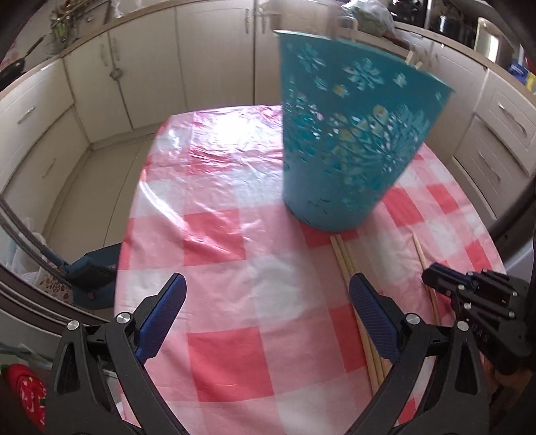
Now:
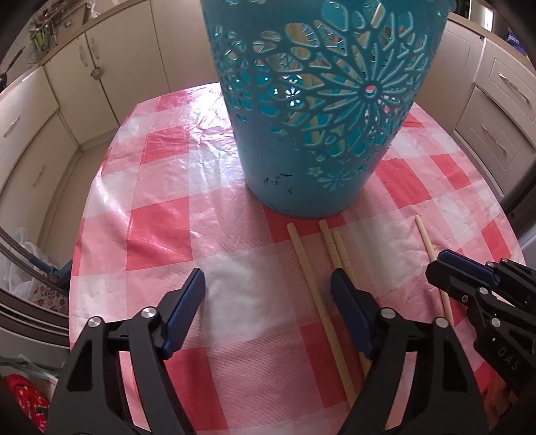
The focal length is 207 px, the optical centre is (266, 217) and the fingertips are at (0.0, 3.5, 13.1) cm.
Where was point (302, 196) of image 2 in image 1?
[332, 216]
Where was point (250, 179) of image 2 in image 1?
[293, 200]
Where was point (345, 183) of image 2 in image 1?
[362, 208]
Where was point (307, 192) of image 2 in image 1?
[337, 213]
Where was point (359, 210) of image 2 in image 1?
[368, 227]
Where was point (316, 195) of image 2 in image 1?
[342, 215]
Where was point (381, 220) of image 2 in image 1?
[384, 235]
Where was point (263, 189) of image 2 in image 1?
[303, 208]
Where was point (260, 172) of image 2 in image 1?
[306, 197]
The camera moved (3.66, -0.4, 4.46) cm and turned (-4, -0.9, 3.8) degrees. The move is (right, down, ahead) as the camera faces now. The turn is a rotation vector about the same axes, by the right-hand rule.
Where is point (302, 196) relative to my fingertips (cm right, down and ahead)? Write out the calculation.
Match in image 1: (332, 216)
Lens distortion: too large to triangulate
Depth by eye ≈ 12.2 cm
Right of the camera = (x − centre x) × depth ÷ focal length = (302 − 266) × 12.2 ÷ 207 = 2.1 cm
Down from the camera = (y − centre y) × depth ÷ focal length = (196 − 217) × 12.2 ÷ 207 = -1.2 cm
Offset = (right, down, depth) − fingertips = (2.1, -1.2, 12.2) − (0.0, 3.5, 13.1) = (2.1, -4.7, -0.9) cm
If I closed now, would that point be between the fingertips? no
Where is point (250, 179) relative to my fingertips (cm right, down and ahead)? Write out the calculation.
Match in image 1: (293, 200)
Lens distortion: small
Without the rotation = (293, 200) rotated by (4, 0.9, -3.8) degrees = (295, 183)
Disparity in x = 295 − 250 = 45 px
Pixels from centre = 295 − 266 = 29 px
Depth = (focal length × move right − pixels from centre × move ahead) ÷ disparity = (207 × 3.66 − 29 × 4.46) ÷ 45 = (757.62 − 129.34) ÷ 45 = 628.28 ÷ 45 = 14.0 cm
Right of the camera = (x − centre x) × depth ÷ focal length = (250 − 266) × 14.0 ÷ 207 = -1.1 cm
Down from the camera = (y − centre y) × depth ÷ focal length = (179 − 217) × 14.0 ÷ 207 = -2.6 cm
Offset = (right, down, depth) − fingertips = (-1.1, -2.6, 14.0) − (0.0, 3.5, 13.1) = (-1.1, -6.1, 0.9) cm
If I closed now, would that point be between the fingertips? no
